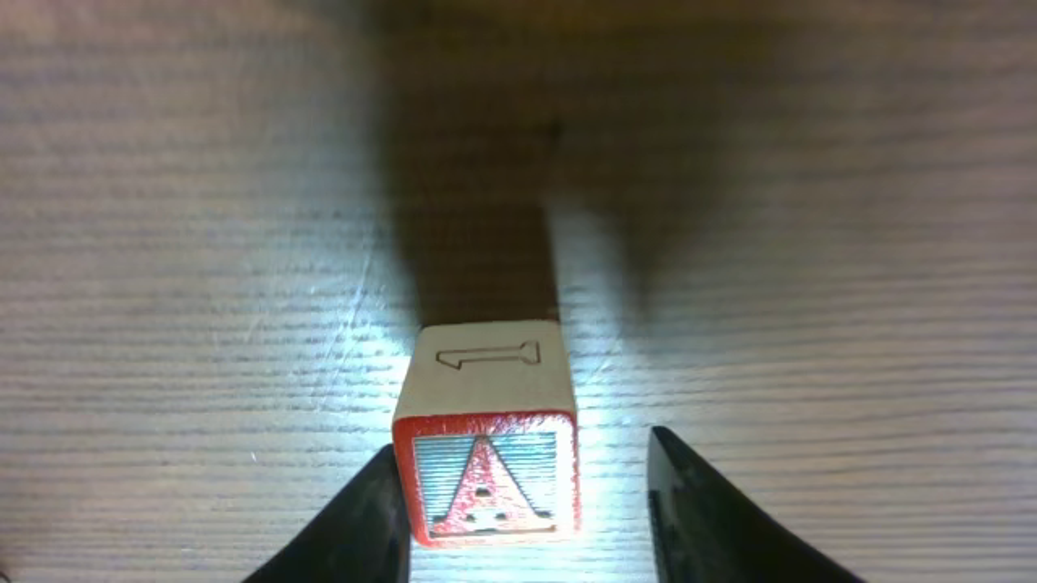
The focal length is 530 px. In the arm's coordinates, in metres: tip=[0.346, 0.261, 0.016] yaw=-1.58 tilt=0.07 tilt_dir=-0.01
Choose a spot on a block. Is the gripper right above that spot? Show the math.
Block: pixel (483, 420)
Going straight down, the gripper lands at: (512, 482)
Error right in the picture ~ -0.005 m
Error up in the picture ~ 0.017 m
Picture right, in the arm's axes = (cos(yaw), sin(yaw)) = (cos(-1.58), sin(-1.58)) = (-0.009, -1.000)
Picture up, in the arm's axes = (-sin(yaw), cos(yaw)) = (1.000, -0.009)
Move = error right * picture right + error up * picture up = -0.005 * (-0.009, -1.000) + 0.017 * (1.000, -0.009) = (0.017, 0.005) m
Target = tip + move = (0.346, 0.261) + (0.017, 0.005) = (0.363, 0.266) m
Length of the move = sqrt(0.017**2 + 0.005**2) = 0.018 m
Lined up (within 0.02 m)? 0.018 < 0.02, so yes
